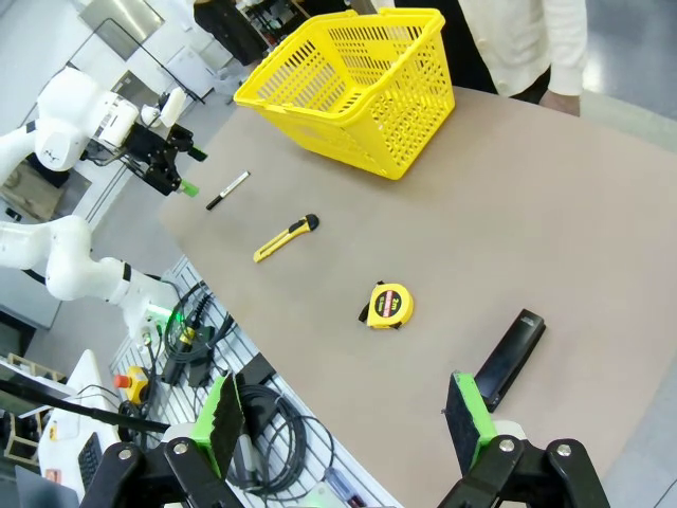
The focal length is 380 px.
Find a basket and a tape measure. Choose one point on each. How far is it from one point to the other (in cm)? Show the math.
Basket: at (358, 106), depth ≈ 45.3 cm
Tape measure: at (388, 309), depth ≈ 49.7 cm
Difference across the image ≈ 25.9 cm
Depth difference = 49.7 − 45.3 = 4.4 cm
Straight-line distance = √(difference across the image² + depth difference²) = √(25.9² + 4.4²) = 26.3 cm
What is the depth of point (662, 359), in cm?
30.6
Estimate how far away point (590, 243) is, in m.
0.41
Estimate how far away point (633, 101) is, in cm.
134.5
